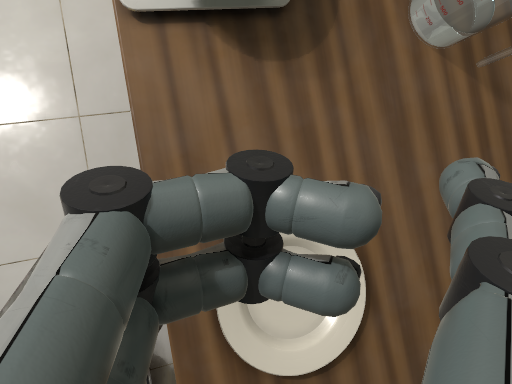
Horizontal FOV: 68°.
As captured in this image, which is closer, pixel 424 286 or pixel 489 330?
pixel 489 330

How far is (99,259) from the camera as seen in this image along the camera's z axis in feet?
0.194

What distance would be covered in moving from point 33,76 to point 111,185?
1276 mm

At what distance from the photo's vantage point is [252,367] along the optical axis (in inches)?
18.97

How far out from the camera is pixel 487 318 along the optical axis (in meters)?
0.067

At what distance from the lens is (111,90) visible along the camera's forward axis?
1.183 meters

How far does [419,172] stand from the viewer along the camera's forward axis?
55.8cm

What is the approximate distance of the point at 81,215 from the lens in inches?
2.71

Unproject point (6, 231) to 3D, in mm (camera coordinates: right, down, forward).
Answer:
(-716, 113, 1091)

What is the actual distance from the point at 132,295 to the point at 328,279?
0.049m

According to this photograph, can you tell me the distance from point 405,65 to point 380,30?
6.3cm

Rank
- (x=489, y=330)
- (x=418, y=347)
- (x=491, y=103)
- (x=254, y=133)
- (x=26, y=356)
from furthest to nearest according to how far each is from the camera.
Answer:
1. (x=491, y=103)
2. (x=418, y=347)
3. (x=254, y=133)
4. (x=489, y=330)
5. (x=26, y=356)

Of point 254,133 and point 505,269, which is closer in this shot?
point 505,269

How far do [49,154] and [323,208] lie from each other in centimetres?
122.7

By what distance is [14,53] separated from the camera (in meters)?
1.121

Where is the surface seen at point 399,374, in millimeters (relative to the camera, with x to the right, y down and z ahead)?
(201, 256, 533)

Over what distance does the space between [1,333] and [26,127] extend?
4.150 feet

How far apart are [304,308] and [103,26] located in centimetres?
131.3

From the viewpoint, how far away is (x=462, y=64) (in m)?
0.588

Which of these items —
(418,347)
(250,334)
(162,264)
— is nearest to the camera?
(162,264)

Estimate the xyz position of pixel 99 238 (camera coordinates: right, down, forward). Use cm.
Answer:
(-2.6, 0.8, 6.3)

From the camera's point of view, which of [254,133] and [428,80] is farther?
[428,80]

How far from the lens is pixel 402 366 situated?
53.5 cm
